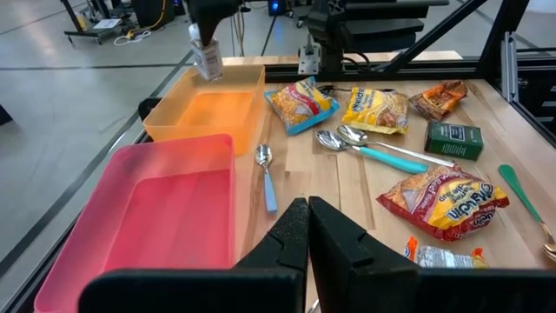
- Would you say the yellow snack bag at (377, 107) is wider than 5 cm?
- Yes.
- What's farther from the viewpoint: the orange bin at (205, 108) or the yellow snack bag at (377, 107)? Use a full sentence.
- Of the two, the orange bin at (205, 108) and the yellow snack bag at (377, 107), the farther is the orange bin.
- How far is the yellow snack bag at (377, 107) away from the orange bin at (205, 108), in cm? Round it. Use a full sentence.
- The segment joining the yellow snack bag at (377, 107) and the orange bin at (205, 108) has a length of 38 cm.
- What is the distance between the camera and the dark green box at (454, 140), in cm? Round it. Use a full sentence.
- In this image, the depth of the dark green box at (454, 140) is roughly 45 cm.
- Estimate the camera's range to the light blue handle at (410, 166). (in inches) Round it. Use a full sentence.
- Along the camera's viewing axis, the light blue handle at (410, 166) is 17 in out.
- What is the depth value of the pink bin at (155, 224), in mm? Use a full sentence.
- The camera is separated from the pink bin at (155, 224) by 408 mm.
